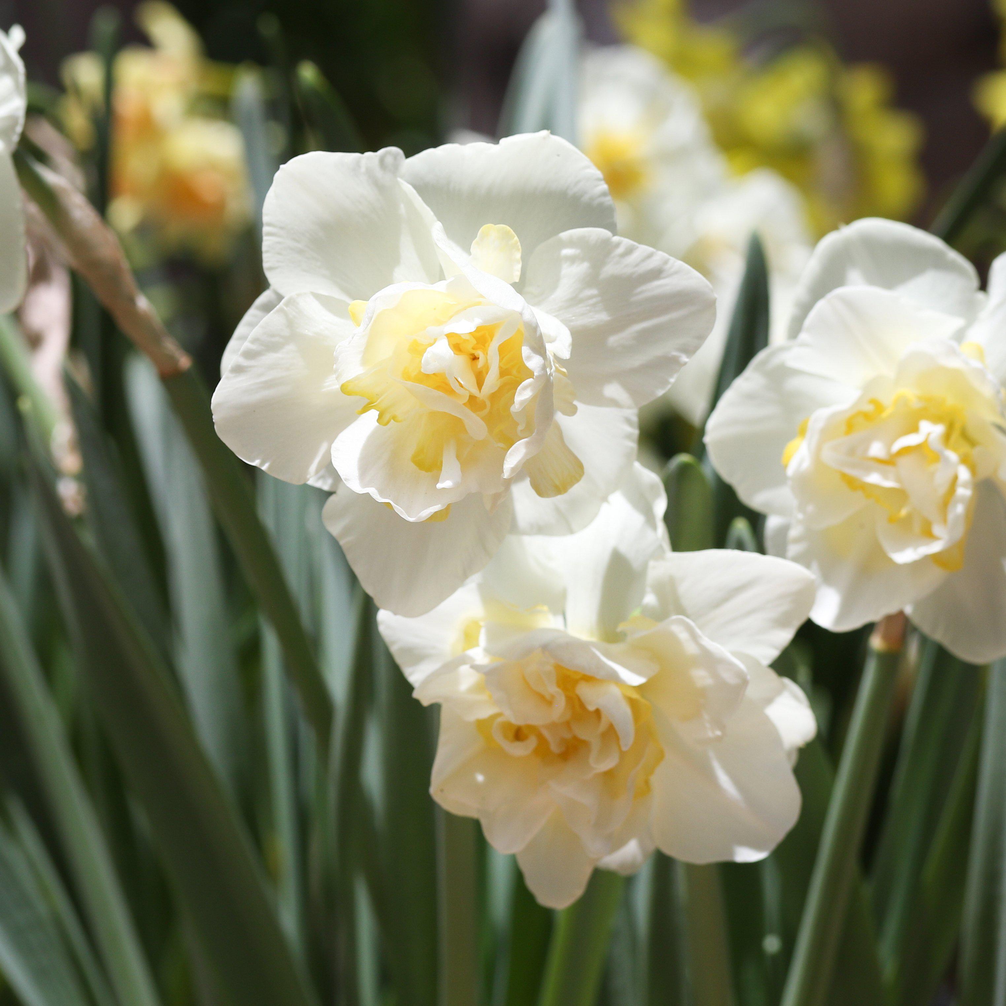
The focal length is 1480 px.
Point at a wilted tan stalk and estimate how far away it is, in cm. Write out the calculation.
Location: (102, 263)
Opposite edges: (19, 150), (178, 373)
Size in the image = sqrt((178 - 19)^2 + (373 - 150)^2) = 274 px
Actual size ≈ 5.0 cm
Distance from the camera = focal length * actual size / size in the image = 1480 * 5.0 / 274 = 27.0 cm
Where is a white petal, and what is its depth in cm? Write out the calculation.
Location: (512, 189)
Opposite edges: (401, 175), (611, 199)
Size in the image = sqrt((611 - 401)^2 + (199 - 175)^2) = 211 px
Actual size ≈ 3.5 cm
Distance from the camera = focal length * actual size / size in the image = 1480 * 3.5 / 211 = 24.5 cm
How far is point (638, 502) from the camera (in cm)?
26.4
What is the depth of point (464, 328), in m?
0.224
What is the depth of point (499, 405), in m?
0.228
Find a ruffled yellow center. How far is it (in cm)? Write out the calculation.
Location: (443, 374)
Opposite edges: (358, 302), (503, 449)
Size in the image = sqrt((503 - 358)^2 + (449 - 302)^2) = 206 px
Actual size ≈ 3.2 cm
Distance from the camera = focal length * actual size / size in the image = 1480 * 3.2 / 206 = 23.0 cm
